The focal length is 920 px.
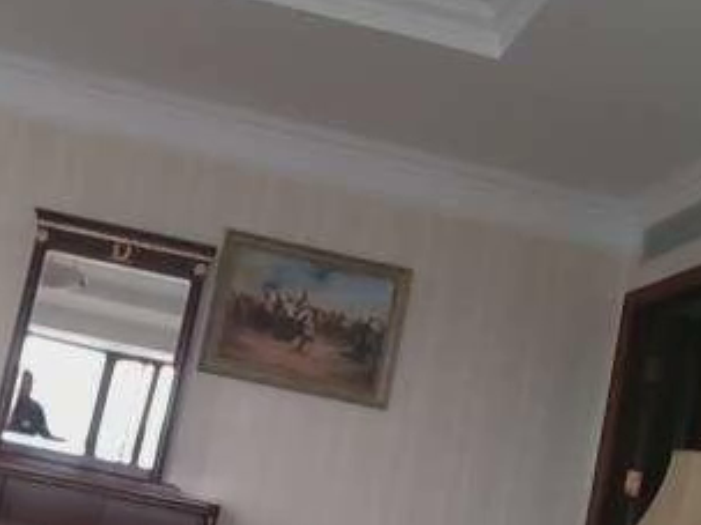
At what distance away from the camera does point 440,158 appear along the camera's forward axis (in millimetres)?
4037

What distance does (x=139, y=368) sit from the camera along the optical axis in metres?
3.622

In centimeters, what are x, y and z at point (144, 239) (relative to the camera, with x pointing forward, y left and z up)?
(368.4, 83.5, 9.1)

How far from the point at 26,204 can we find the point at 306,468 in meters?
1.587

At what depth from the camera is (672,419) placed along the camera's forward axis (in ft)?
12.200

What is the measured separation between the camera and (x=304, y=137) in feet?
13.116

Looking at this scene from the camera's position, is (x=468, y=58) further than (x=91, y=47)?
No

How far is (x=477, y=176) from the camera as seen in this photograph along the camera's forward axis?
4.106 m

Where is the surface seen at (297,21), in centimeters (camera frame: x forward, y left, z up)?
(314.8, 18.3, 78.6)

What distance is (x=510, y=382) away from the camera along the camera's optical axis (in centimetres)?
393.8

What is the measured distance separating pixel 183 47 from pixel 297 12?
57.3cm

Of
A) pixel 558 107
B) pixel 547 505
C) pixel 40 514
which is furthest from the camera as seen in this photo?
pixel 547 505

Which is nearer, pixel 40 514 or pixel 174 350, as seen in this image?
pixel 40 514

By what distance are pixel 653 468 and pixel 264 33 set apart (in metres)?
2.286

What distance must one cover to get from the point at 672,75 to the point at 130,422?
2311 millimetres

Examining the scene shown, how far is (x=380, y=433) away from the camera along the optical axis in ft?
12.425

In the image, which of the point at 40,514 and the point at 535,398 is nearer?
the point at 40,514

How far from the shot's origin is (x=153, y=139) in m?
3.881

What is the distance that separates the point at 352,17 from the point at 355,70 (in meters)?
0.349

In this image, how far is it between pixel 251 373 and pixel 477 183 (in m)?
1.295

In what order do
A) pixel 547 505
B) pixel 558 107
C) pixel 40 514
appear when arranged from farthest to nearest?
pixel 547 505, pixel 558 107, pixel 40 514

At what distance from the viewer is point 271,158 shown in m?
3.957

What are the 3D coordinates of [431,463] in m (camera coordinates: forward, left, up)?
(3.798, -0.339, -0.848)
